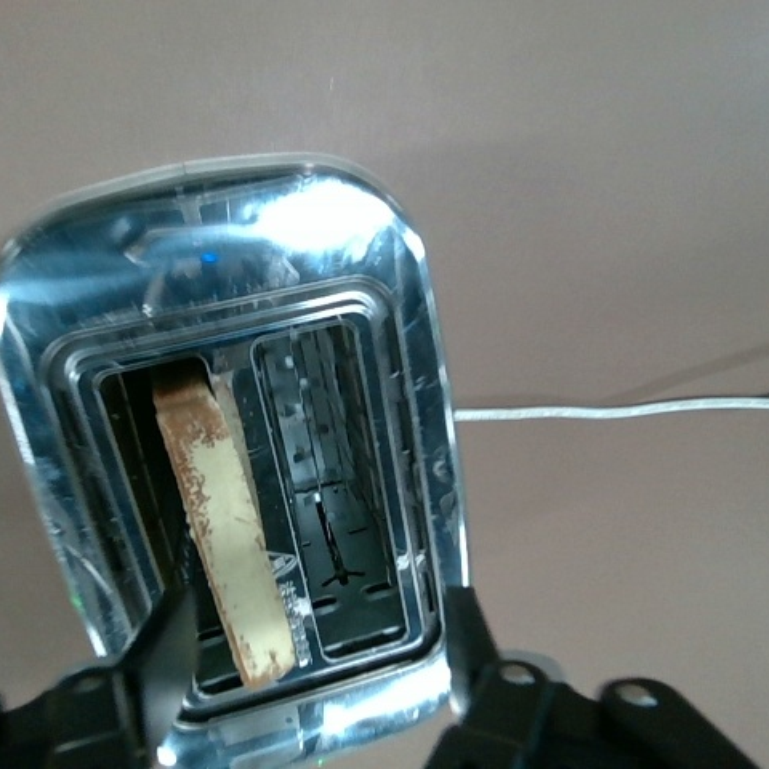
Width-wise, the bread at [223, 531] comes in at 2 centimetres.
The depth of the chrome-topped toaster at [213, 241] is 19 centimetres.
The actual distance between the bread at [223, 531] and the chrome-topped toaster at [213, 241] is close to 10 centimetres.
